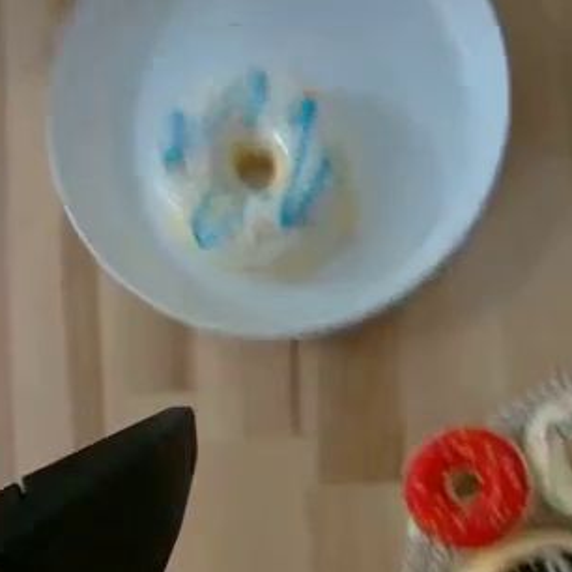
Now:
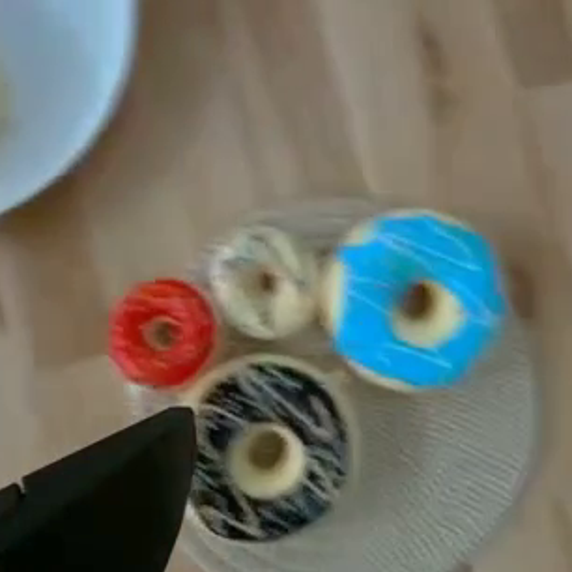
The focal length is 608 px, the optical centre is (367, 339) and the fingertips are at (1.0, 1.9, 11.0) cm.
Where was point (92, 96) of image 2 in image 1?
[439, 223]
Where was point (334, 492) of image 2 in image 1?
out of view
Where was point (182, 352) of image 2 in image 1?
[483, 513]
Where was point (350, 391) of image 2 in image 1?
out of view
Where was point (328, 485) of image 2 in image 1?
out of view
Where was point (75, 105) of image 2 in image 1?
[421, 230]
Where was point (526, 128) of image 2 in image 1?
out of view
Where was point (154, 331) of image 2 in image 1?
[456, 481]
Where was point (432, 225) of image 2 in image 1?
out of view
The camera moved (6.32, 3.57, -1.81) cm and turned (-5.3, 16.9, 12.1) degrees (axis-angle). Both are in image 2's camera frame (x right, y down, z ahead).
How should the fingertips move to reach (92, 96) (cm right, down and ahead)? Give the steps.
Match in image 1: (439, 223)
Lens distortion: small
Without the rotation = (439, 223) rotated by (5.3, -16.9, -12.1) degrees = (226, 168)
Disparity in x = 226 - 92 = 134 px
Pixels from centre = 226 - 367 = -141 px
Depth = (focal length * move right - pixels from centre * move ahead) / disparity = (608 * 6.32 - (-141) * (-1.81)) / 134 = (3842.56 - 255.21) / 134 = 3587.35 / 134 = 26.8 cm
Right of the camera: about -12.2 cm
Down from the camera: about -10.8 cm
Offset = (right, down, depth) - fingertips = (-12.2, -10.8, 26.8) - (1.0, 1.9, 11.0) = (-13.2, -12.7, 15.8) cm
Between the fingers? no
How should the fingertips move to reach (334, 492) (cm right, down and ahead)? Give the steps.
Match in image 1: out of view, so can't triangulate
Estimated depth: about 25.4 cm
Right of the camera = (x - centre x) * depth / focal length = (334 - 367) * 25.4 / 608 = -1.4 cm
Down from the camera = (y - centre y) * depth / focal length = (492 - 339) * 25.4 / 608 = 6.4 cm
Offset = (right, down, depth) - fingertips = (-1.4, 6.4, 25.4) - (1.0, 1.9, 11.0) = (-2.4, 4.5, 14.4) cm
Between the fingers? no
